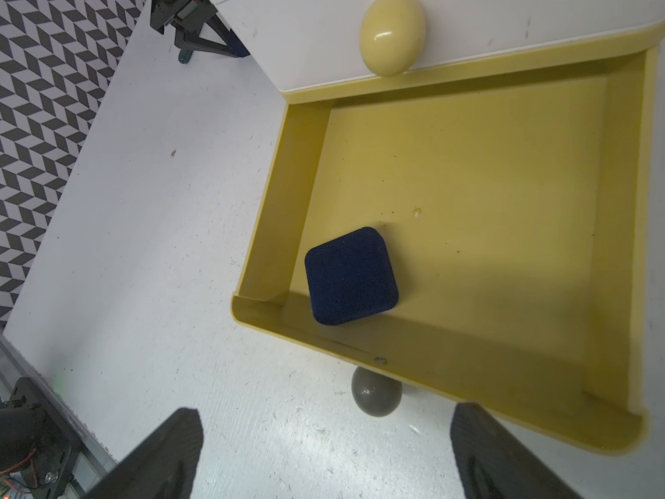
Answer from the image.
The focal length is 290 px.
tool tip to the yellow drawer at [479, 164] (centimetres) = 17.9
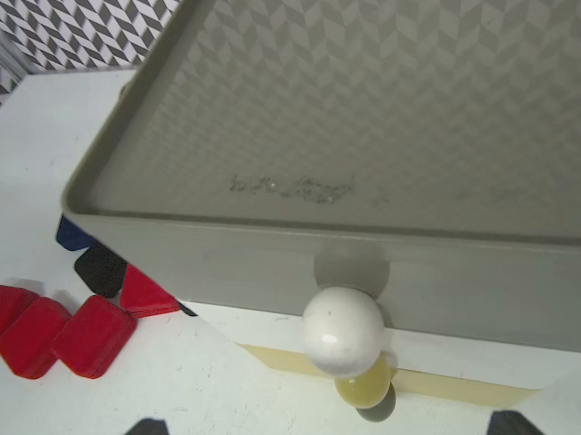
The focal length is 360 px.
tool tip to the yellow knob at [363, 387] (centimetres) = 9.0
